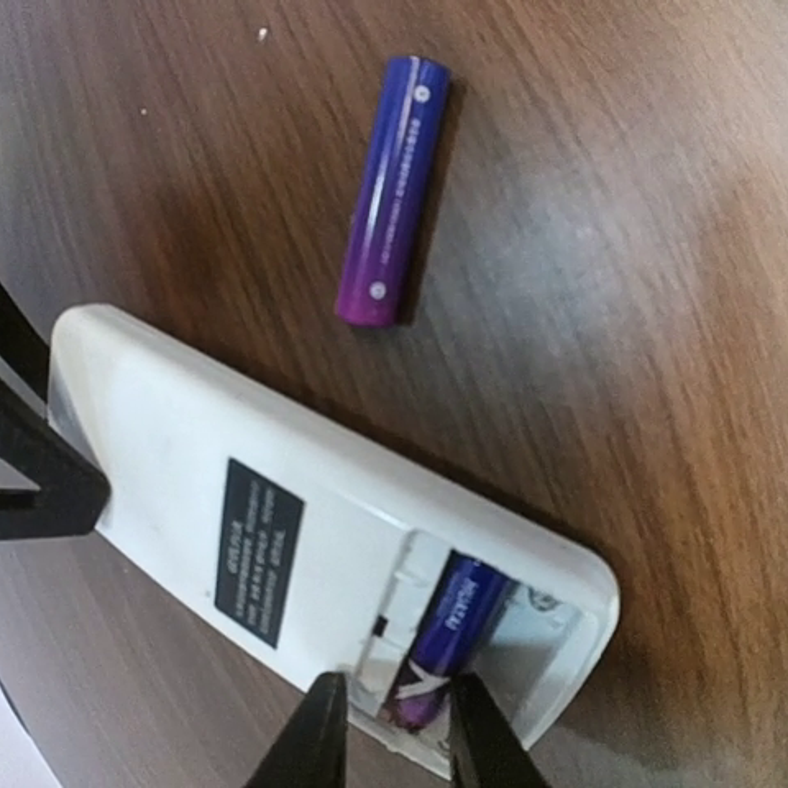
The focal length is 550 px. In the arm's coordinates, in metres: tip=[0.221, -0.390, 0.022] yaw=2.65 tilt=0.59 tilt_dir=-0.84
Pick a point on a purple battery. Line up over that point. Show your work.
Purple battery: at (416, 89)
Spot straight below the gripper: (397, 696)
Error right in the image ≈ 0.001 m
Error up in the image ≈ 0.102 m
Image right, in the arm's axes = (cos(yaw), sin(yaw)) = (cos(2.65), sin(2.65)) = (-0.882, 0.472)
Image up, in the arm's axes = (-sin(yaw), cos(yaw)) = (-0.472, -0.882)
Move = error right * image right + error up * image up = 0.001 * (-0.882, 0.472) + 0.102 * (-0.472, -0.882) = (-0.049, -0.089) m
Goal = tip + move = (0.221, -0.390) + (-0.049, -0.089) = (0.172, -0.479) m
Length of the move = sqrt((-0.049)^2 + (-0.089)^2) = 0.102 m
Lined up before the move (within 0.02 m)? 0.102 >= 0.02, so no
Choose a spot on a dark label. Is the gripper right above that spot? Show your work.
Dark label: at (263, 513)
Spot straight below the gripper: (397, 696)
Error right in the image ≈ -0.023 m
Error up in the image ≈ 0.035 m
Image right, in the arm's axes = (cos(yaw), sin(yaw)) = (cos(2.65), sin(2.65)) = (-0.882, 0.472)
Image up, in the arm's axes = (-sin(yaw), cos(yaw)) = (-0.472, -0.882)
Move = error right * image right + error up * image up = -0.023 * (-0.882, 0.472) + 0.035 * (-0.472, -0.882) = (0.004, -0.042) m
Goal = tip + move = (0.221, -0.390) + (0.004, -0.042) = (0.225, -0.432) m
Length of the move = sqrt(0.004^2 + (-0.042)^2) = 0.042 m
Lined up (within 0.02 m)? 0.042 >= 0.02, so no
